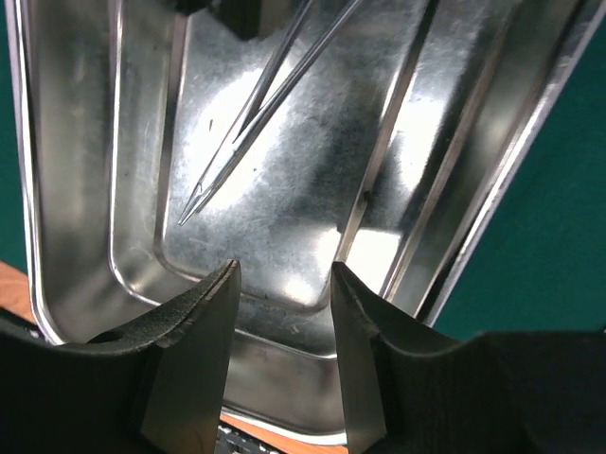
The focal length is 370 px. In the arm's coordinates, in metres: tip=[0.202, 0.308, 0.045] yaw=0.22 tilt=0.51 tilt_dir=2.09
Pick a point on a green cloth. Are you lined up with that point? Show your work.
Green cloth: at (533, 276)
Where the gripper would land: (296, 244)
Gap right in the picture ≈ 0.107 m
Gap up in the picture ≈ -0.007 m
Picture right, in the arm's axes = (cos(yaw), sin(yaw)) = (cos(0.22), sin(0.22)) = (0.976, 0.218)
Picture up, in the arm's axes = (-sin(yaw), cos(yaw)) = (-0.218, 0.976)
Move = gap right · picture right + gap up · picture up = 0.107 · (0.976, 0.218) + (-0.007) · (-0.218, 0.976) = (0.106, 0.016) m
New position = tip + move = (0.202, 0.308) + (0.106, 0.016) = (0.308, 0.324) m
Distance to move = √(0.106² + 0.016²) = 0.107 m
Lined up (within 0.02 m)? 0.107 ≥ 0.02, so no
